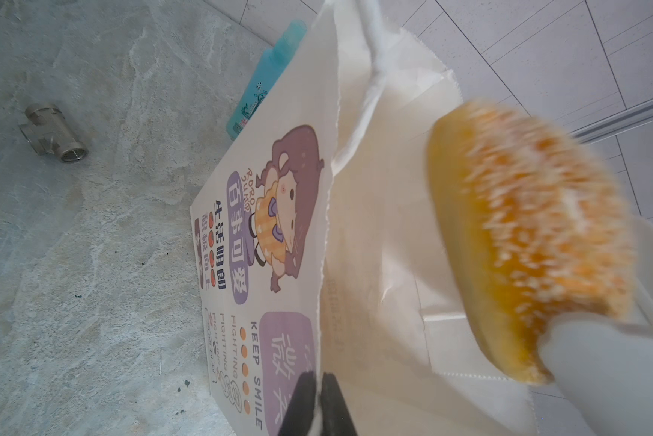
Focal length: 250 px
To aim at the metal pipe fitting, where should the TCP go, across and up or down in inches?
left by 9.7 inches, then up by 2.5 inches
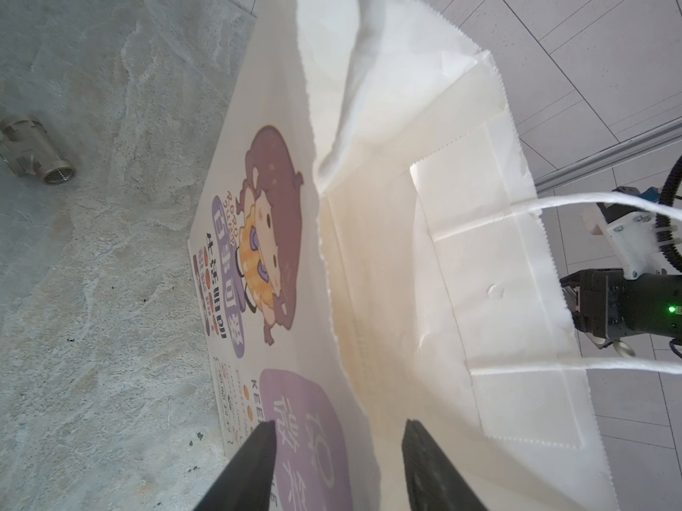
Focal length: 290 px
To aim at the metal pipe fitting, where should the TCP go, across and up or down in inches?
left by 9.8 inches, then up by 2.7 inches
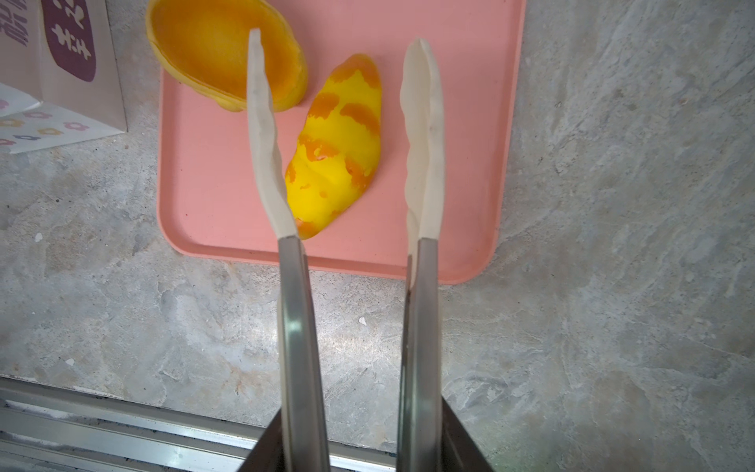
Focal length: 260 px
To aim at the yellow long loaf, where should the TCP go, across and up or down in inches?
left by 0.6 inches, then up by 2.4 inches
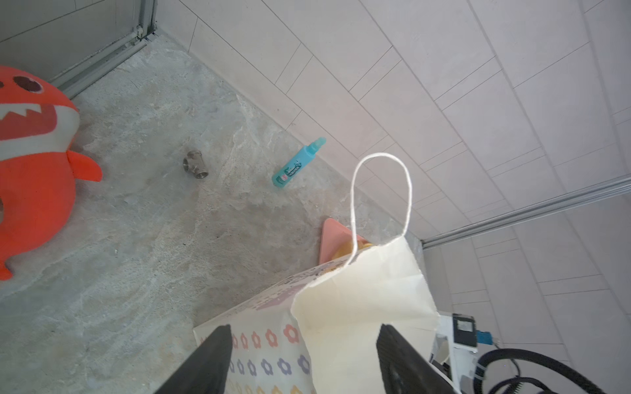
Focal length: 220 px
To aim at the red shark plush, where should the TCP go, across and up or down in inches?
left by 11.7 inches, then up by 0.0 inches
